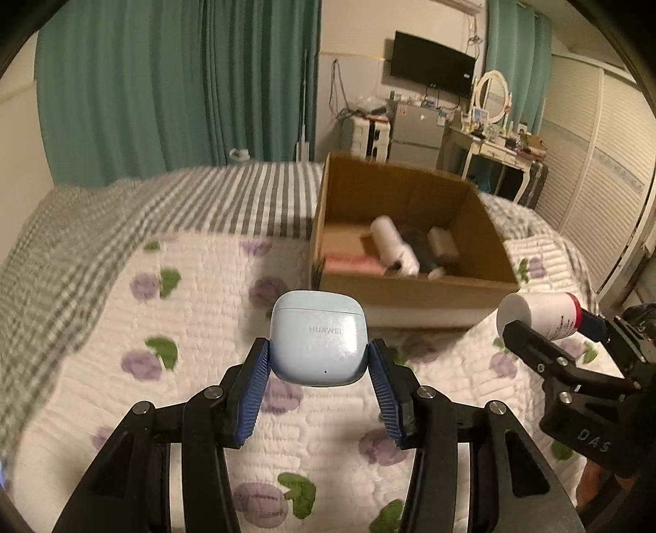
Input: where is the white bottle relative to the camera? answer as x, y, z in cm, using x right, y down, z forward.
Output: (9.9, -4.8, 31.6)
